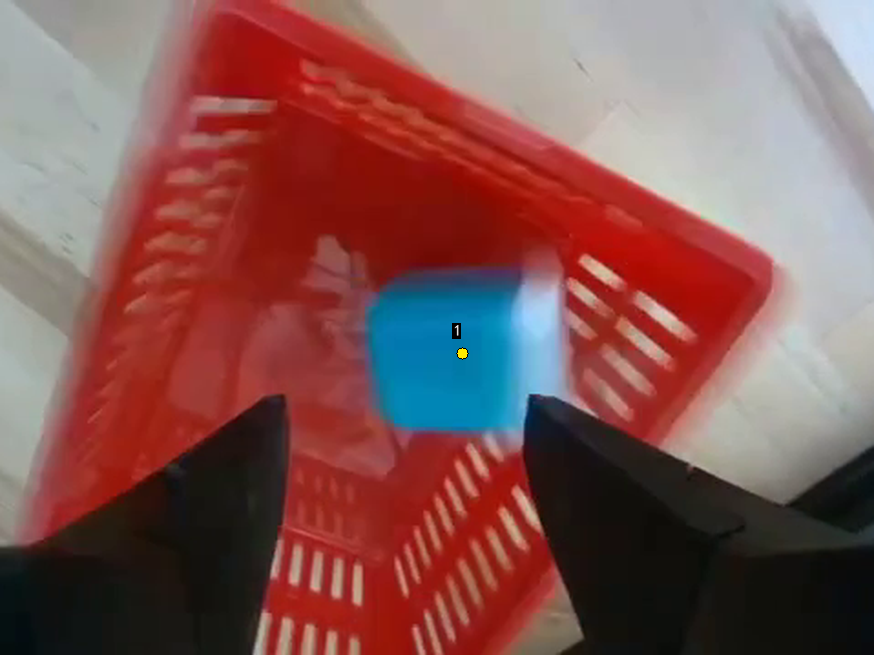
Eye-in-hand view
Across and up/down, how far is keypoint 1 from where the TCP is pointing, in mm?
right by 13 millimeters, up by 1 millimeter
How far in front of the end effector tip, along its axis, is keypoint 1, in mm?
30 millimeters
